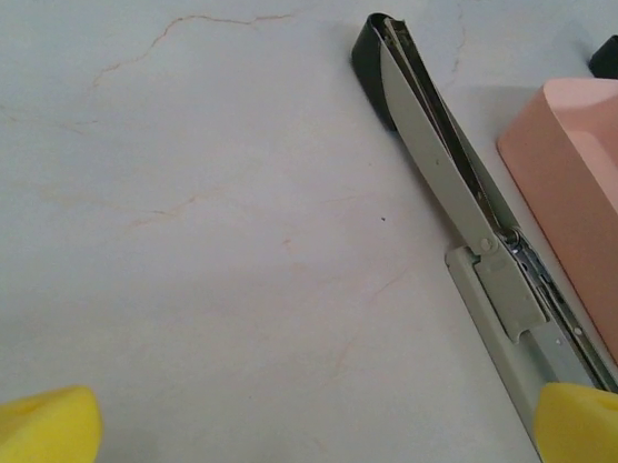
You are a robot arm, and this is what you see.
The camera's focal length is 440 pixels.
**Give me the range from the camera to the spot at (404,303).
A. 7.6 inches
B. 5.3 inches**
A. 7.6 inches

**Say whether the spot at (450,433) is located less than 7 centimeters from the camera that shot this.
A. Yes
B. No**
B. No

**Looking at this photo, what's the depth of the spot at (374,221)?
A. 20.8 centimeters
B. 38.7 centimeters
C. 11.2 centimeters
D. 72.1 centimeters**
A. 20.8 centimeters

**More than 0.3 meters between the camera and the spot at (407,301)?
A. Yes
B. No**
B. No

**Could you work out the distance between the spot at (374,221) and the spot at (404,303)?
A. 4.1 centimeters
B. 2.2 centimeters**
A. 4.1 centimeters

